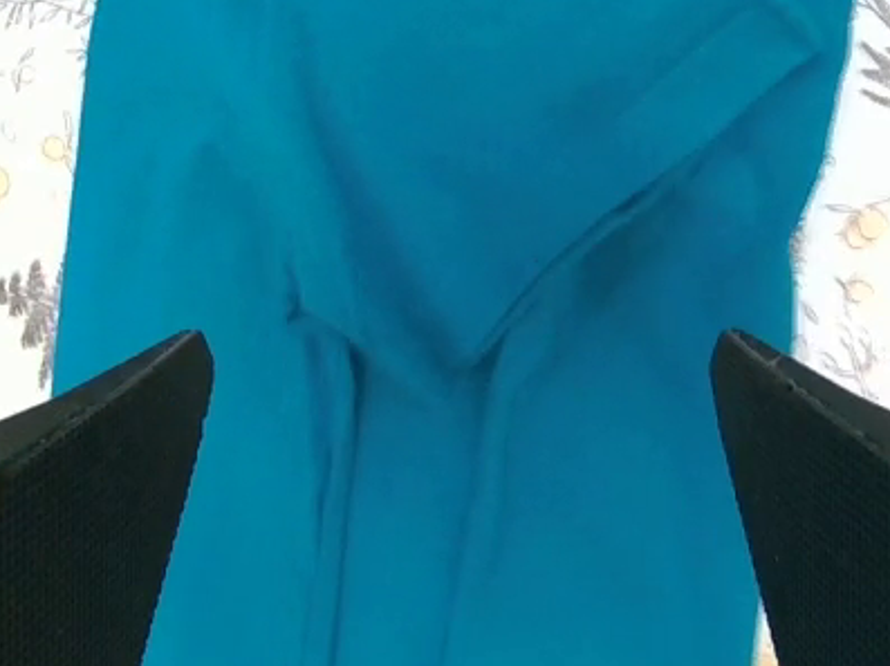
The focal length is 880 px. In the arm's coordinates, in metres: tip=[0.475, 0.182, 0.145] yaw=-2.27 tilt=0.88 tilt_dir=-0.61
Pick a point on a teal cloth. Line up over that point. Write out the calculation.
Teal cloth: pixel (469, 48)
Going straight down, the gripper lands at: (507, 300)
Offset right in the picture: about -0.011 m
Offset up in the picture: about 0.075 m
Picture right, in the arm's axes = (cos(yaw), sin(yaw)) = (cos(-2.27), sin(-2.27)) = (-0.644, -0.765)
Picture up, in the arm's axes = (-sin(yaw), cos(yaw)) = (0.765, -0.644)
Move = offset right * picture right + offset up * picture up = -0.011 * (-0.644, -0.765) + 0.075 * (0.765, -0.644) = (0.064, -0.040) m
New position = tip + move = (0.475, 0.182) + (0.064, -0.040) = (0.539, 0.142) m
Distance to move = sqrt(0.064^2 + (-0.040)^2) = 0.075 m
Lined up already (within 0.02 m)? 0.075 >= 0.02, so no
